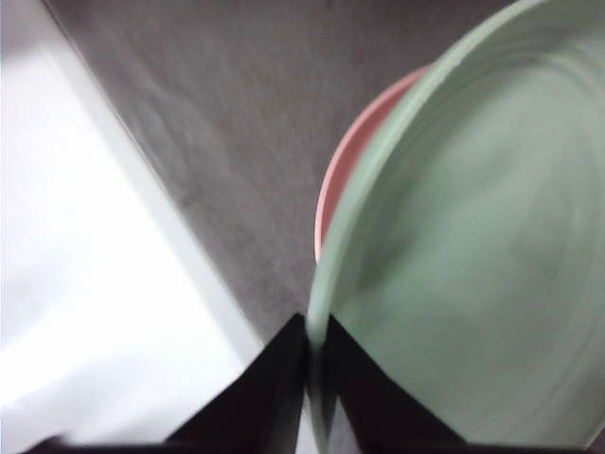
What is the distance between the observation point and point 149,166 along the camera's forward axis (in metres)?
0.26

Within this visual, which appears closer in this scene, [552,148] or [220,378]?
[552,148]

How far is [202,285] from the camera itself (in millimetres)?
254

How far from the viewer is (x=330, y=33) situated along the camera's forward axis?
27.1 centimetres

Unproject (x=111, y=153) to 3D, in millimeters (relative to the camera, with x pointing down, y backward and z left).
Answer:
(-45, -265, 117)

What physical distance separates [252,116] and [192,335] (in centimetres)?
13.7

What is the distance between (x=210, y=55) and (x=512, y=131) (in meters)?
0.20

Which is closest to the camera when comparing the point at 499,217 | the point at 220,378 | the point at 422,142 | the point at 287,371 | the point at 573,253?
the point at 287,371

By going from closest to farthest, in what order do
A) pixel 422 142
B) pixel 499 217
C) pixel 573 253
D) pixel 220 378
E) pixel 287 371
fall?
pixel 287 371
pixel 422 142
pixel 499 217
pixel 573 253
pixel 220 378

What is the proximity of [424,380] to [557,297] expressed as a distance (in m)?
0.07

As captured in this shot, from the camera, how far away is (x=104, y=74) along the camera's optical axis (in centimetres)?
27.2

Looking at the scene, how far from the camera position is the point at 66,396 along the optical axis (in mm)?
248

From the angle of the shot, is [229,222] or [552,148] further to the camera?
[229,222]

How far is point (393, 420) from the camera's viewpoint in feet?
0.23

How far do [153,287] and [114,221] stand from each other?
0.154ft

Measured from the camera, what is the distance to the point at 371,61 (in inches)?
10.54

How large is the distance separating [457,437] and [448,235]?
0.280 ft

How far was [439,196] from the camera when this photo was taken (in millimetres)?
137

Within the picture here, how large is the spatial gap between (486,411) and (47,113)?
28.8 cm

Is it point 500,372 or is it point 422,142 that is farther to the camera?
point 500,372

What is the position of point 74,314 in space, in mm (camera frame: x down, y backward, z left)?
(51, -254, 134)

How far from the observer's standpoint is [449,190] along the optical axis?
0.450 feet

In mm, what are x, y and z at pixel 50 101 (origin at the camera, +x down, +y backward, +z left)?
(-78, -269, 157)
